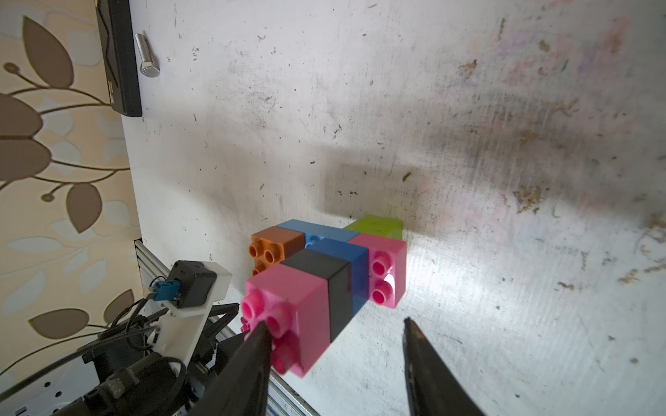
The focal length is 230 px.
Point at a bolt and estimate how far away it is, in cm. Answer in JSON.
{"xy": [149, 68], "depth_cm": 34.8}
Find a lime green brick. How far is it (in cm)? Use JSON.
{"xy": [375, 226], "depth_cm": 17.6}
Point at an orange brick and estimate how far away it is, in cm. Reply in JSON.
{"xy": [276, 243], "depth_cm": 15.3}
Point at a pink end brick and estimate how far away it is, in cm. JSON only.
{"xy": [387, 250], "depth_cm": 13.3}
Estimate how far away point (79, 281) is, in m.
0.574
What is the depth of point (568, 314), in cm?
13.2
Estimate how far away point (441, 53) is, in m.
0.142
